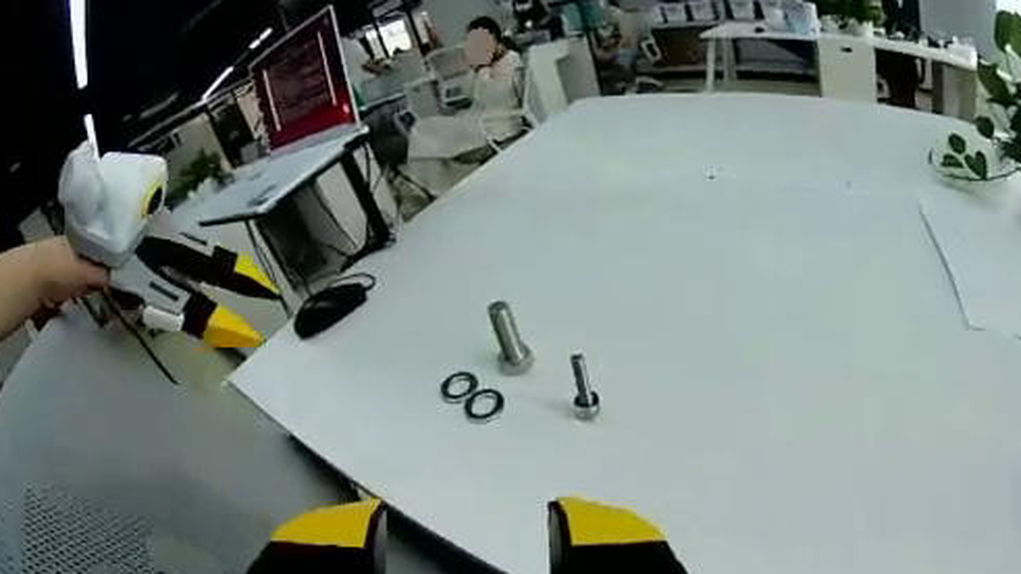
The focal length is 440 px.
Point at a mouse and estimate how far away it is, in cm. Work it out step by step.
Pixel: (333, 302)
Endpoints: (295, 327), (370, 282)
Apparent size = sqrt((370 - 295)^2 + (327 - 282)^2) = 87 px
Physical size ≈ 12.2 cm
Distance = focal length * physical size / apparent size = 440 * 12.2 / 87 = 61.7 cm
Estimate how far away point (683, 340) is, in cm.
34.3
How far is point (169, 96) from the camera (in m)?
4.371
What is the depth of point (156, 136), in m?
4.502
